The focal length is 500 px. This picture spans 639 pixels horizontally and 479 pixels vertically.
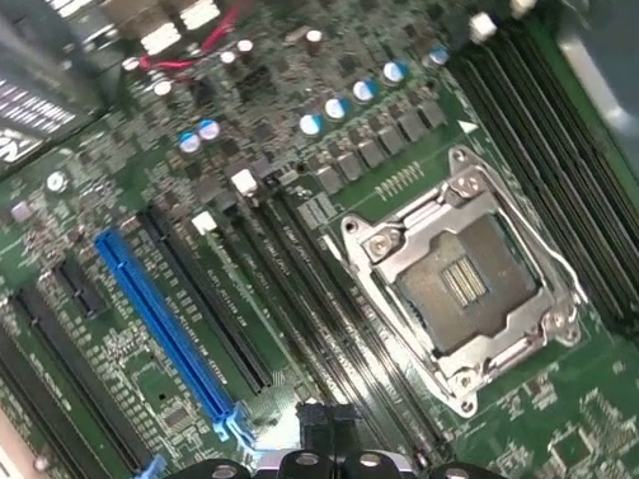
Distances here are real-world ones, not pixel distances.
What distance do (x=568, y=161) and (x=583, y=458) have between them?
134 millimetres

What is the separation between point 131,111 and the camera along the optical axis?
0.674 ft

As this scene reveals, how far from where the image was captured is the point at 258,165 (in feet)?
0.631

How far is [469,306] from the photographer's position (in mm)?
218

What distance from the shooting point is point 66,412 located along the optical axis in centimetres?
20.7

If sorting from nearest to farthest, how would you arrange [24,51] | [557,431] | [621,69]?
[24,51], [621,69], [557,431]

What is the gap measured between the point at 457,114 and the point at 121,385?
185mm

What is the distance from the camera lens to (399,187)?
21.7cm

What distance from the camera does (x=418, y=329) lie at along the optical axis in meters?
0.217

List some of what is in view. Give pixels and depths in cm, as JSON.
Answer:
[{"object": "CPU socket", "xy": [464, 286], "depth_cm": 21.9}]

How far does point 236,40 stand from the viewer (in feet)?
0.682

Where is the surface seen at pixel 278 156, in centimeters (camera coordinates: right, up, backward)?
(-1.7, 3.5, -21.2)

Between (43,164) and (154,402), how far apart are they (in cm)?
11.0

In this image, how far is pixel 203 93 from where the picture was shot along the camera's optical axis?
19.4 centimetres

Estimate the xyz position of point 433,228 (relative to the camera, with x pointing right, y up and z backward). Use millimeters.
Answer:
(47, 5, -210)

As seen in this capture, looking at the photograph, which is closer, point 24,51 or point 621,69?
point 24,51

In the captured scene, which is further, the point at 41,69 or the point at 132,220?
the point at 132,220

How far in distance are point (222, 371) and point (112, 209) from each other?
0.083m
